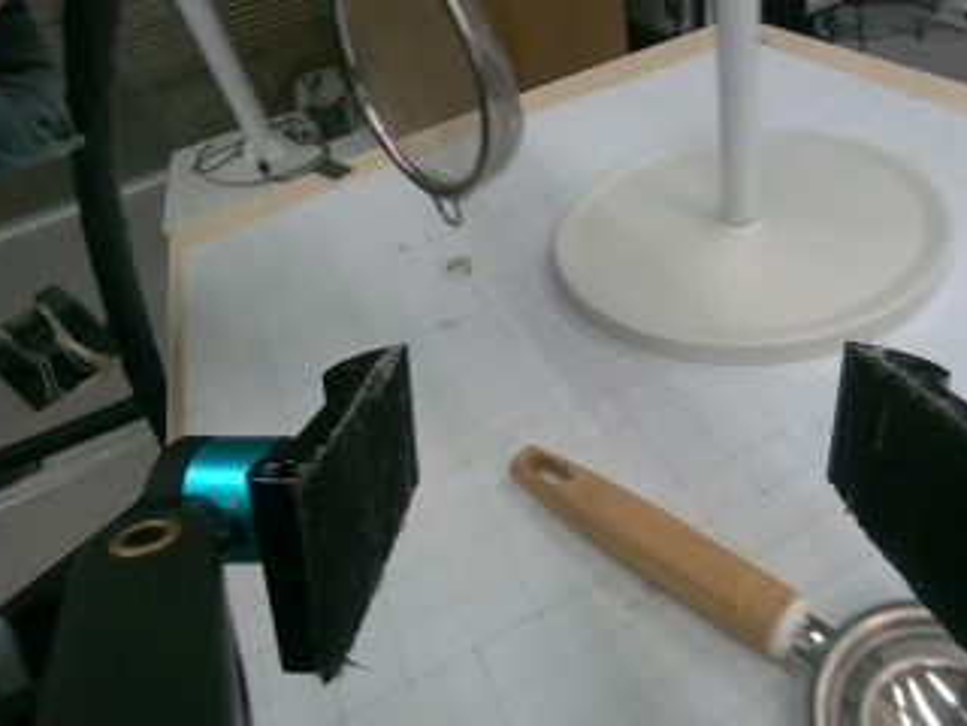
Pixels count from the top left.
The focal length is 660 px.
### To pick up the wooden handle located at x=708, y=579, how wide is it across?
Edge to edge, the wooden handle located at x=708, y=579 spans 2.1 cm.

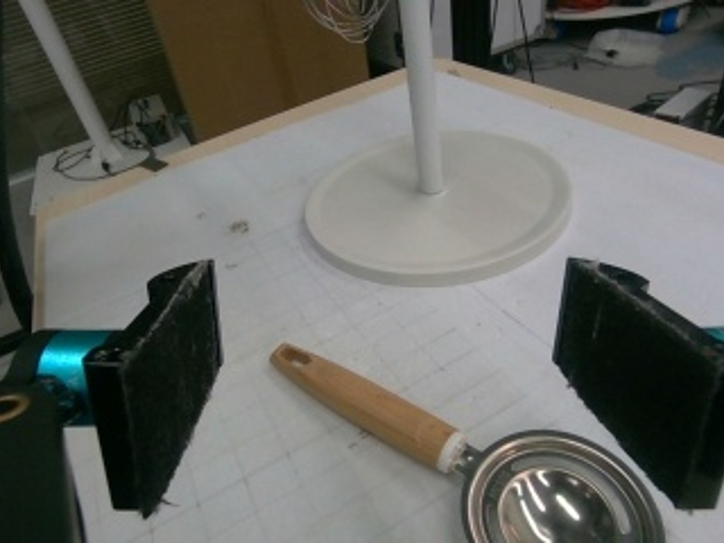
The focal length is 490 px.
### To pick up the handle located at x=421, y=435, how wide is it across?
Edge to edge, the handle located at x=421, y=435 spans 2.1 cm.

